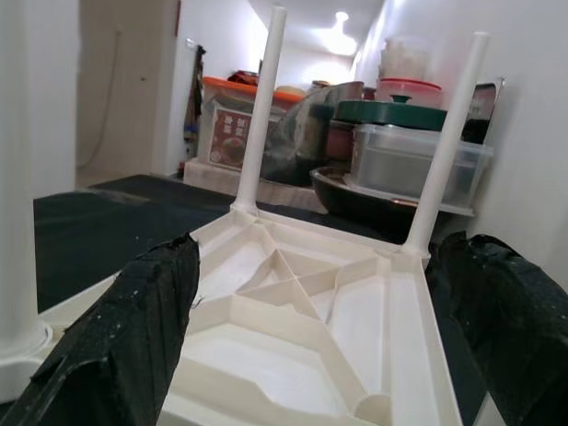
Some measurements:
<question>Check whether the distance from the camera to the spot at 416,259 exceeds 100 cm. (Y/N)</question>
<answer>N</answer>
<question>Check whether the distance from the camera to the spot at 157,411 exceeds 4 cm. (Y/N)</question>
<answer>Y</answer>
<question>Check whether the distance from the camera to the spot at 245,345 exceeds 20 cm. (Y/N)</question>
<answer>Y</answer>
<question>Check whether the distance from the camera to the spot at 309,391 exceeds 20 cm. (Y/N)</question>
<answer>Y</answer>
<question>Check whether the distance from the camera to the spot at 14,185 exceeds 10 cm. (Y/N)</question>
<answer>Y</answer>
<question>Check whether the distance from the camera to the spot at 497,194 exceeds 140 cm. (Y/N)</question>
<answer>N</answer>
